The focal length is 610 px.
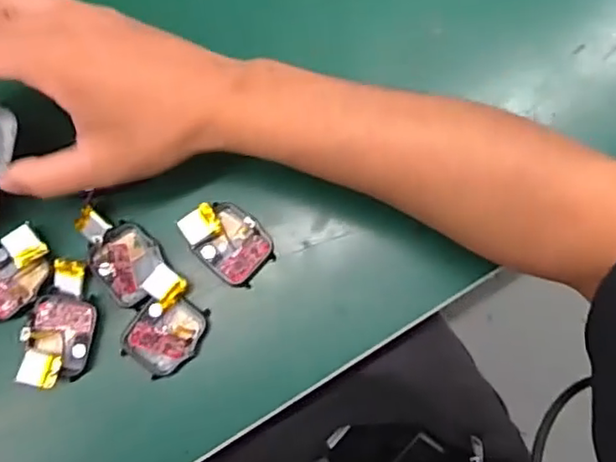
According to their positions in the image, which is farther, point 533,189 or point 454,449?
point 454,449

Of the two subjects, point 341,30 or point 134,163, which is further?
point 341,30

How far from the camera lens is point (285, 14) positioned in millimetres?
401

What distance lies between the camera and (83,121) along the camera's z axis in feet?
0.931

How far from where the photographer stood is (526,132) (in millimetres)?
304

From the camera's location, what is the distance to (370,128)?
0.304 metres

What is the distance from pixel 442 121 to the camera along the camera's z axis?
30.7 cm

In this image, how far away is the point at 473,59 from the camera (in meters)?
0.402

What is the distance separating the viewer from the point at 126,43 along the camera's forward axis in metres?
0.286

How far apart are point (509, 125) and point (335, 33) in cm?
15.0

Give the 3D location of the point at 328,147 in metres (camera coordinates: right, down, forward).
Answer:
(0.010, -0.042, 0.305)

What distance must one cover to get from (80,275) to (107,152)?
92 mm

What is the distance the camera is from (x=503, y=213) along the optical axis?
311 mm

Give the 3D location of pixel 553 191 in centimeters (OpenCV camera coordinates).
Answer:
(12.1, -1.9, 30.0)

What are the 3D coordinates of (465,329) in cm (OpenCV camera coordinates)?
(28.4, 17.7, 110.1)

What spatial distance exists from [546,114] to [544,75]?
0.089 ft

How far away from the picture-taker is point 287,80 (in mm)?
306

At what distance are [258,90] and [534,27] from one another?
215 millimetres

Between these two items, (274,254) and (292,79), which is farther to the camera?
(274,254)

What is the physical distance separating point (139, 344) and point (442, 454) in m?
0.255

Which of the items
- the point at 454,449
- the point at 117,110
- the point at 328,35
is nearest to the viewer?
the point at 117,110

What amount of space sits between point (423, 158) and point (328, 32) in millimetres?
142

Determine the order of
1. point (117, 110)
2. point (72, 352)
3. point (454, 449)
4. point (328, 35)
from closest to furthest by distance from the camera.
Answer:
point (117, 110)
point (72, 352)
point (328, 35)
point (454, 449)
